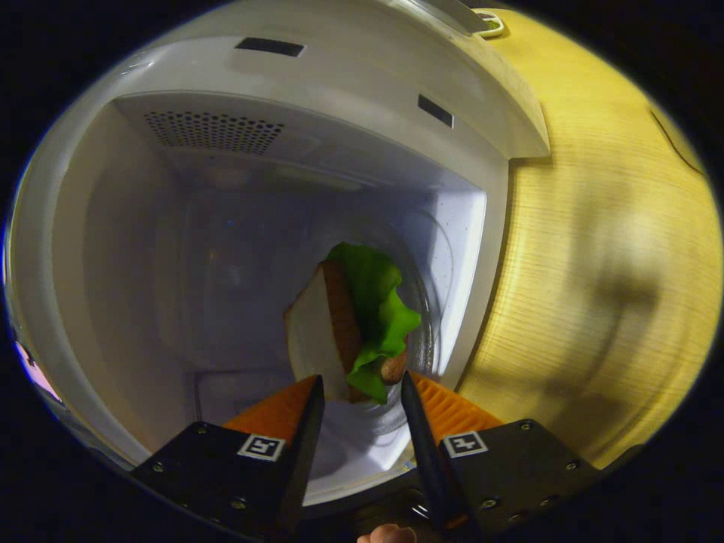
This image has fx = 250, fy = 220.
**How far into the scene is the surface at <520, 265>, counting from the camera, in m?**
0.141 meters

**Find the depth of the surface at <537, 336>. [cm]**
12.6 centimeters

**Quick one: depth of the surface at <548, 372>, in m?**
0.114 meters

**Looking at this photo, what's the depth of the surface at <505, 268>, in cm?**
15.1 centimeters

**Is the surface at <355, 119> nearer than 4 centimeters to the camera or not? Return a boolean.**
false

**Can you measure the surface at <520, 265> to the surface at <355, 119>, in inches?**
5.7 inches

